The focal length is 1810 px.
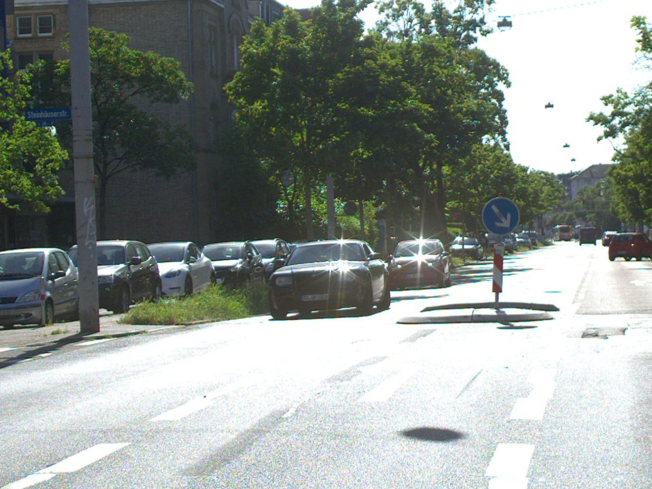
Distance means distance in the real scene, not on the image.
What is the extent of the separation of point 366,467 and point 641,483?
1.75 metres

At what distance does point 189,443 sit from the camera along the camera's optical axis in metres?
12.8

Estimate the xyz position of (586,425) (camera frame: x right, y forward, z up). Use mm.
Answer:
(1949, 13549, -1350)

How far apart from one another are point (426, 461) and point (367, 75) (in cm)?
3871

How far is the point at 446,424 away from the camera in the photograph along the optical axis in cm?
1357

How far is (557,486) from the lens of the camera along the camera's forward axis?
1074 cm

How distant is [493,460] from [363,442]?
46.1 inches

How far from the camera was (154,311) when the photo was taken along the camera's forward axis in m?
33.7

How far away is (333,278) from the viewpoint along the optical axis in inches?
1336

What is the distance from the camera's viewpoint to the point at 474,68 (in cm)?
7451

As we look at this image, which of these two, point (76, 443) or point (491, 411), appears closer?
point (76, 443)

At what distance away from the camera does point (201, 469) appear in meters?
11.5

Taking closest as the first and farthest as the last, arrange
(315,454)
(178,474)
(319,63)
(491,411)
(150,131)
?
(178,474)
(315,454)
(491,411)
(319,63)
(150,131)

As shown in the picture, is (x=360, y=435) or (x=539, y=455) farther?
(x=360, y=435)

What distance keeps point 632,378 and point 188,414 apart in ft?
15.9

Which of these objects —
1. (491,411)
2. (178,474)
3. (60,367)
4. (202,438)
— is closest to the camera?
(178,474)

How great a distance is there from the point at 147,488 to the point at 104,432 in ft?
8.89

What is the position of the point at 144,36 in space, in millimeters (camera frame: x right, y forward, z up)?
(-7500, 75095, 8539)

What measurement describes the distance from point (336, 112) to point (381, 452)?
1518 inches

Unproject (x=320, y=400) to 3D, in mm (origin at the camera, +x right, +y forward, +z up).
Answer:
(-49, 15532, -1328)

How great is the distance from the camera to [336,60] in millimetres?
48980

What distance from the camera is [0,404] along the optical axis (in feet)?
54.3

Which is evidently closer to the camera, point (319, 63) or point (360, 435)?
point (360, 435)
